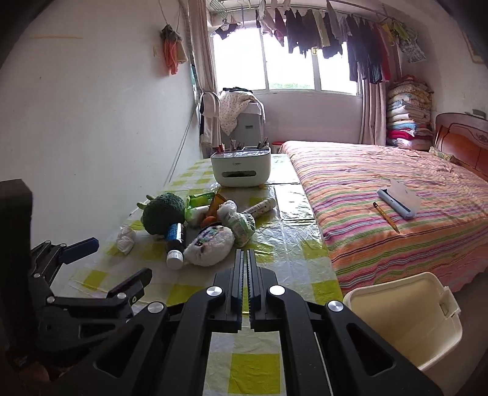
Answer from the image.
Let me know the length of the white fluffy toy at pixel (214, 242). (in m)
I make the white fluffy toy at pixel (214, 242) about 0.090 meters.
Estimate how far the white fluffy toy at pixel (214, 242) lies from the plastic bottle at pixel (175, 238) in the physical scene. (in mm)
~87 millimeters
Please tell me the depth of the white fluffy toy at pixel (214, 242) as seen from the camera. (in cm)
The depth is 31.2 centimeters.
